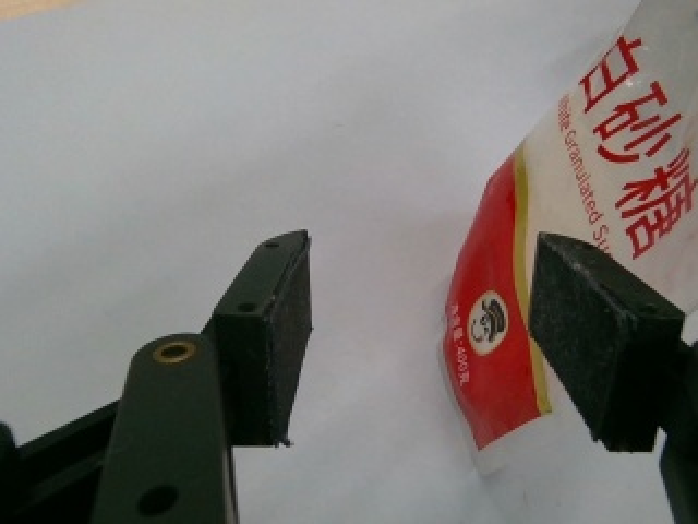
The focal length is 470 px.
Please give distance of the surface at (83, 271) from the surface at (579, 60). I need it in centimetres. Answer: 35.2 cm
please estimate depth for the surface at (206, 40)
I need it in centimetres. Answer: 28.2 cm
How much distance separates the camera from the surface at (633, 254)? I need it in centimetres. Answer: 11.2 cm
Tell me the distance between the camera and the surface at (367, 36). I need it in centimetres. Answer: 31.3 cm
